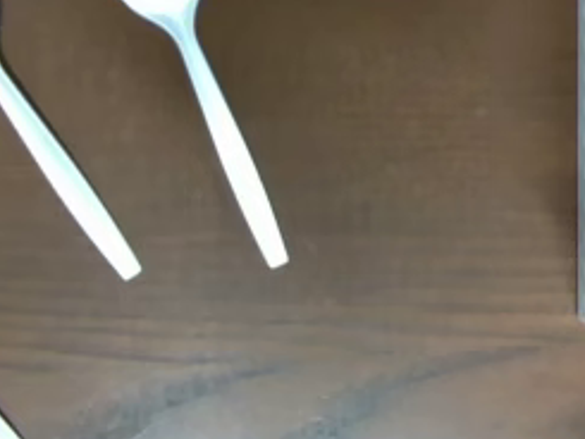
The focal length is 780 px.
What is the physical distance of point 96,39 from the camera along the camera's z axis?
1.026 feet

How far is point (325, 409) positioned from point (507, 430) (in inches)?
2.99

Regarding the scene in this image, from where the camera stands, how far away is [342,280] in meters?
0.318

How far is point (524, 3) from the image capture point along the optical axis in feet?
1.048

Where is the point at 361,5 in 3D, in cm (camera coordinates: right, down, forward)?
(2.9, -8.9, 31.7)

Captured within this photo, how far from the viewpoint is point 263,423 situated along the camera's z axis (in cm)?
31.8

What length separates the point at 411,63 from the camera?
0.318 metres

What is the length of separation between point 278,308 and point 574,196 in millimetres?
133

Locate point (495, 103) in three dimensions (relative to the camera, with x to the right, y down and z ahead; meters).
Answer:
(0.086, -0.049, 0.320)

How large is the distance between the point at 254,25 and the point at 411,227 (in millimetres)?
105

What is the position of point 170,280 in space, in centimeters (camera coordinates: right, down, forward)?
(-4.8, 2.4, 31.5)

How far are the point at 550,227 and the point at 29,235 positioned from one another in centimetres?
21.2

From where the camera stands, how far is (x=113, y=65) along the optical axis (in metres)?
0.313

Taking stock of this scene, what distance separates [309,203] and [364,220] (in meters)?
0.023

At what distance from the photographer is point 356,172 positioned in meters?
0.318

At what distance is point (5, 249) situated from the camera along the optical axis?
0.313 meters

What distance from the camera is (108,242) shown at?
1.031ft

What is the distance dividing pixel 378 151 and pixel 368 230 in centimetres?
3.3
